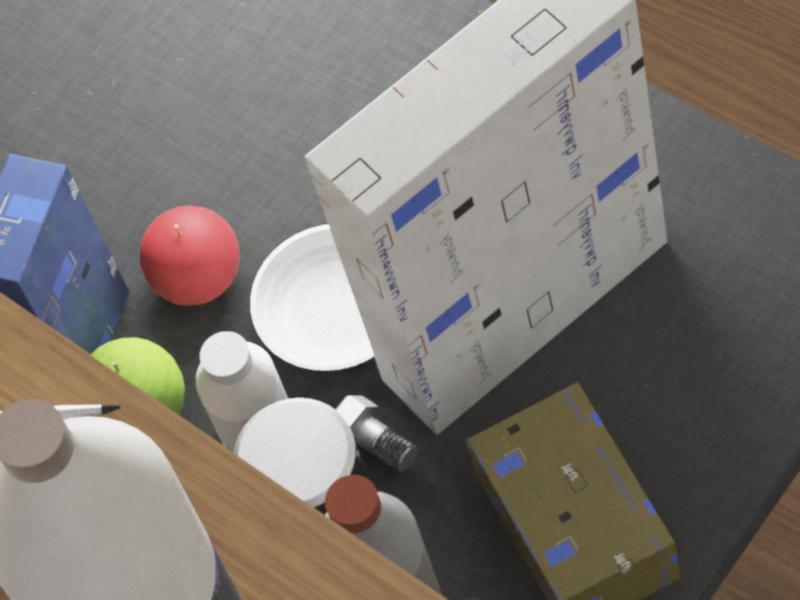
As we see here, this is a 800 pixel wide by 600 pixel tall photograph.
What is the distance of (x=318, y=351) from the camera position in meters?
1.797

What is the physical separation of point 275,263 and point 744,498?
0.344 meters

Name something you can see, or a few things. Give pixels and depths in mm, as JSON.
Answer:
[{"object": "bolt", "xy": [376, 433], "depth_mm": 1741}]

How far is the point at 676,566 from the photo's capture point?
1674mm

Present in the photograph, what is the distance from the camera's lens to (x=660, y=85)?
2576 millimetres

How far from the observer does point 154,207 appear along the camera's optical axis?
1.873 meters

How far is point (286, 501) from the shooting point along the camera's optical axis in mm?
1423

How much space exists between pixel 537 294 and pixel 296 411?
0.175 meters

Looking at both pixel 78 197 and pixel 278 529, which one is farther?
pixel 78 197

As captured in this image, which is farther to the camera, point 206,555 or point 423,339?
point 423,339

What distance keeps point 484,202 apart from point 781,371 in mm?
264

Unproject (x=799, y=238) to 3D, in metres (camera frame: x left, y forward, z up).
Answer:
(-0.257, 1.790, 0.040)

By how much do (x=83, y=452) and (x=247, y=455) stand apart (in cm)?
52.4

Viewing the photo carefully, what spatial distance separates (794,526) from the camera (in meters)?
2.354

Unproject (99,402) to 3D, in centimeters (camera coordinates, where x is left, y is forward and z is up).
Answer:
(15.8, 146.5, -5.4)

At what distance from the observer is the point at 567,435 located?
168.5 cm

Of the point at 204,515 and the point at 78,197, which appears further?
the point at 78,197

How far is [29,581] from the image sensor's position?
1.154 meters
